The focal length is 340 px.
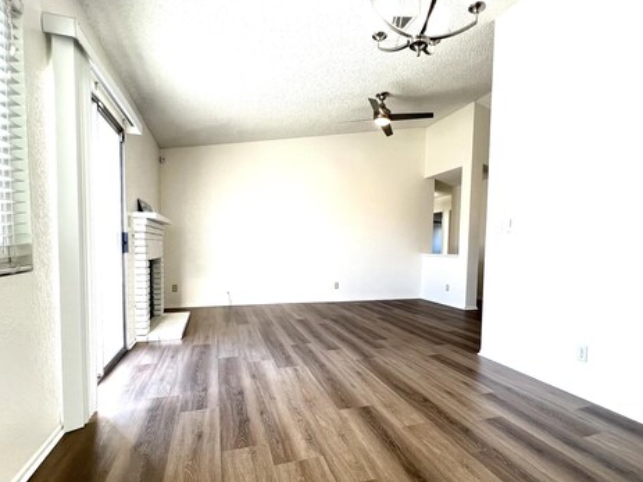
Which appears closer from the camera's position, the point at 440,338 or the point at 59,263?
the point at 59,263

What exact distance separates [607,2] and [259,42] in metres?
2.47

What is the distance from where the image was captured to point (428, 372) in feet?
7.93

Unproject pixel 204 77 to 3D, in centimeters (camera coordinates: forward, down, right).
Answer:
(356, -156, -110)

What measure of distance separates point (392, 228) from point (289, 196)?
185 centimetres

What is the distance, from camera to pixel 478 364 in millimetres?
2562

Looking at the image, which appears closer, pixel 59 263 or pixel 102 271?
pixel 59 263

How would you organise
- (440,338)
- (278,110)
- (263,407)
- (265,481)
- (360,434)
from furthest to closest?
(278,110), (440,338), (263,407), (360,434), (265,481)

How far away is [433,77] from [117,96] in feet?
10.2

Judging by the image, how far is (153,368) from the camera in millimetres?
2665

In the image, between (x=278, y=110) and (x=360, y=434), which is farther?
(x=278, y=110)

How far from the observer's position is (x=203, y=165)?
18.2ft

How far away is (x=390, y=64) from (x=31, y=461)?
12.9 feet

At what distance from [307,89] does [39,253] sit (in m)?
3.17

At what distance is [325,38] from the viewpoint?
308 centimetres

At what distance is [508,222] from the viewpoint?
263 cm

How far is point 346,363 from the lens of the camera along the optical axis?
8.76 ft

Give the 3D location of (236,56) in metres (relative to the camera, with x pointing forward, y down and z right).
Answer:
(3.25, -1.62, -0.72)

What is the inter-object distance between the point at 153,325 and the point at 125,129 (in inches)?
81.7

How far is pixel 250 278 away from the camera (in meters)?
5.55

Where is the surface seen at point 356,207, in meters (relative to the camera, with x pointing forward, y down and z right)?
(5.83, -0.54, 0.64)

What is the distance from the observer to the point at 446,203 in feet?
27.7

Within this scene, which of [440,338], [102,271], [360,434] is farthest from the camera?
[440,338]
